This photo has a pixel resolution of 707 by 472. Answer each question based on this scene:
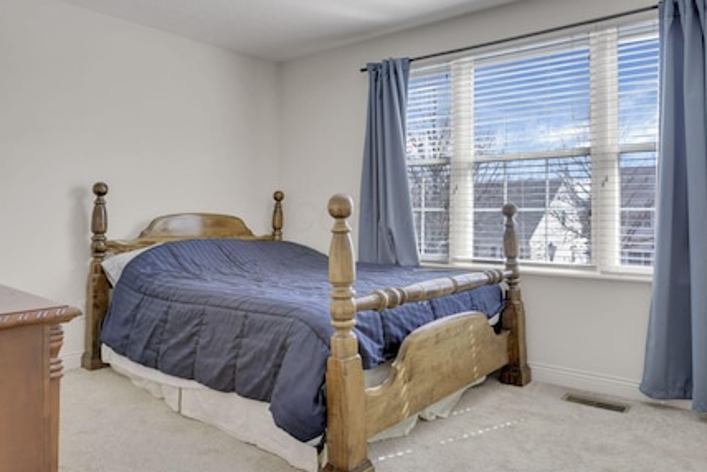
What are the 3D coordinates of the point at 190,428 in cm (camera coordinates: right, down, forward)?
(-74, 87, 255)

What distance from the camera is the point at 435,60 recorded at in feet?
12.0

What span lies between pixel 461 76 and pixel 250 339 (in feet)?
7.48

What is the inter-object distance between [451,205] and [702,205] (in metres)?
1.49

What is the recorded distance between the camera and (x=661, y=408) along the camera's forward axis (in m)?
2.75

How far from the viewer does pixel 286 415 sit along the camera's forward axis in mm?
1978

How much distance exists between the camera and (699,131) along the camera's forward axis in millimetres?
2548

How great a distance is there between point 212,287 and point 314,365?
101 centimetres

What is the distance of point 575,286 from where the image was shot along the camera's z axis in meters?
3.11

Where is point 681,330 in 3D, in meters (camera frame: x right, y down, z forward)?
(1.61, 0.46, 2.69)

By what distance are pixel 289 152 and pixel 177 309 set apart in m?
2.19

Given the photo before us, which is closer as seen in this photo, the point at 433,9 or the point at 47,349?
the point at 47,349

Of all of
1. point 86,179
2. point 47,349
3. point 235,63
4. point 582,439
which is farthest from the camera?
point 235,63

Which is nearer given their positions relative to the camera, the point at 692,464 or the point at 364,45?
the point at 692,464

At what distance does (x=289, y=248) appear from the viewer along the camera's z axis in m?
4.10

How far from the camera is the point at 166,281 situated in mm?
3032

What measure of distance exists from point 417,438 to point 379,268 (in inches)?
50.6

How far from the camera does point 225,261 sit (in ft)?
11.8

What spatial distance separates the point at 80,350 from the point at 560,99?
10.9 feet

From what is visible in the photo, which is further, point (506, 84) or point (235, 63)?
point (235, 63)

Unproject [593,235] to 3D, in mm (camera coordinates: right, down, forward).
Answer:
(1343, -6, 3046)

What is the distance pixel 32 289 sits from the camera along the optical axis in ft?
10.9

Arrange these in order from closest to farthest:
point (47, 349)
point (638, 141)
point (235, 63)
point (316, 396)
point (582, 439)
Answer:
point (47, 349) < point (316, 396) < point (582, 439) < point (638, 141) < point (235, 63)
